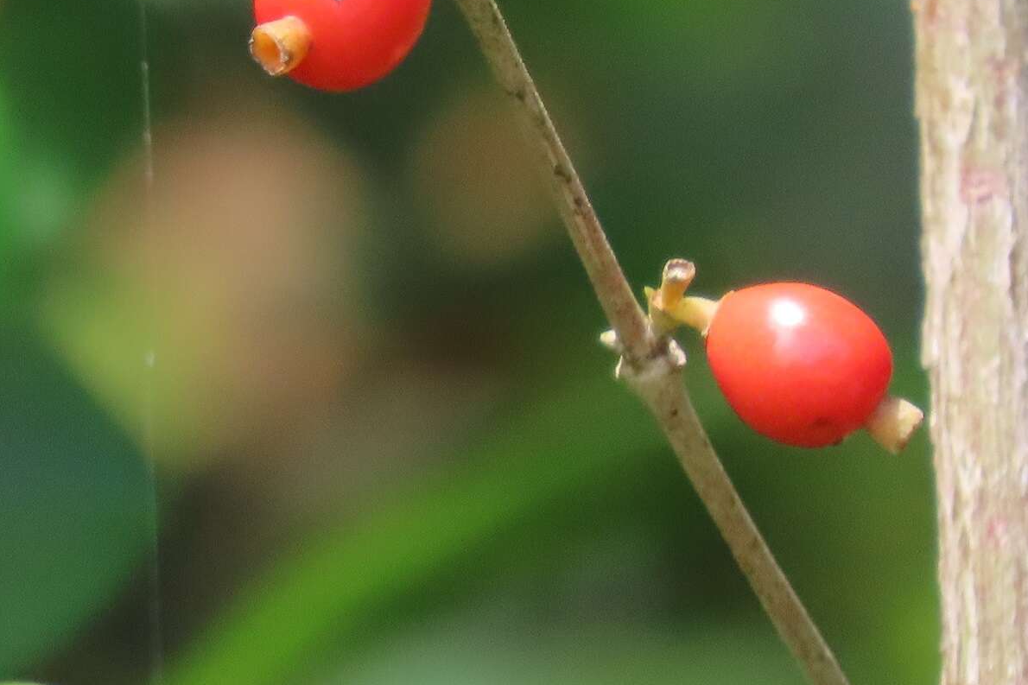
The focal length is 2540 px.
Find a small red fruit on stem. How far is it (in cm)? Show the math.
Location: (805, 365)
Endpoints: (713, 312), (914, 429)
Apparent size = √((914 - 713)² + (429 - 312)²) = 233 px
True size ≈ 1.1 cm
Depth = focal length · true size / apparent size = 2540 · 1.1 / 233 = 12.0 cm
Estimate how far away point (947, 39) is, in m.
0.139
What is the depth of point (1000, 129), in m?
0.137
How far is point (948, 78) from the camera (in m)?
0.139
